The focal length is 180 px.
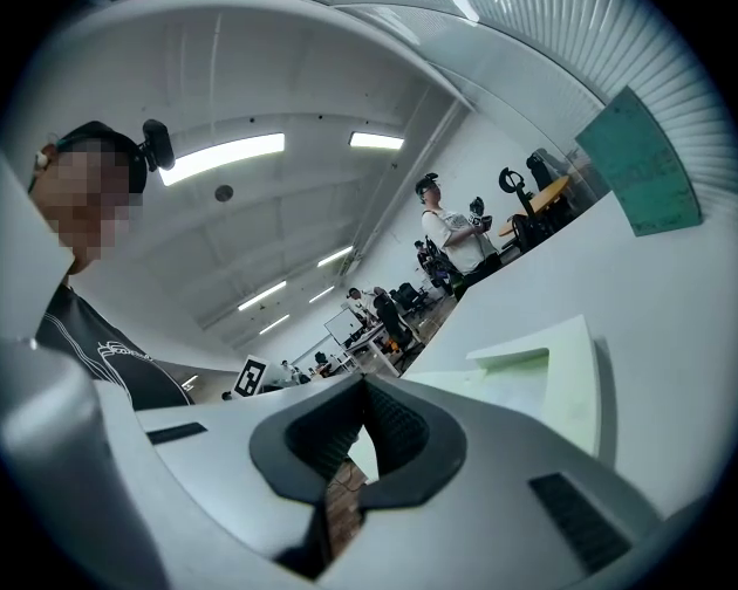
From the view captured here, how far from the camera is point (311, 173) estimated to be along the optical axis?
3.079 metres

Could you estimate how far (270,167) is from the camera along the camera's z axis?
7.795ft

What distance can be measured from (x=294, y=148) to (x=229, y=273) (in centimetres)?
316.7

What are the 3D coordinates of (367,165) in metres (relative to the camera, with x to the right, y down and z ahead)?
(-0.044, -3.283, 3.886)

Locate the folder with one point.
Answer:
(576, 381)

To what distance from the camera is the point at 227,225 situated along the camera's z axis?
2.664 m

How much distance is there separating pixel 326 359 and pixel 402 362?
3.789 m

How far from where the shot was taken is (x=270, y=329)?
586.9 cm

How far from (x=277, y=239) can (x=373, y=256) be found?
349.3 cm

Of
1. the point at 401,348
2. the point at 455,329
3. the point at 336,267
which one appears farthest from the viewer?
the point at 336,267

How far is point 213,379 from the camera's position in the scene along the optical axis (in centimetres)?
376.3

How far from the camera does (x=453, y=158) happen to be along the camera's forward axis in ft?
10.465

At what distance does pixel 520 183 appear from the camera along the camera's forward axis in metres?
0.925

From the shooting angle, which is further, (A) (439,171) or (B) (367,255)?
(B) (367,255)

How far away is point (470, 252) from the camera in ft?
4.303

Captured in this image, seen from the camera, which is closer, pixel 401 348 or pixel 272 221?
pixel 401 348

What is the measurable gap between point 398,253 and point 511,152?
4002mm

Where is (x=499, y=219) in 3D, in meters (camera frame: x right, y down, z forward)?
(2.780, -1.596, 3.089)
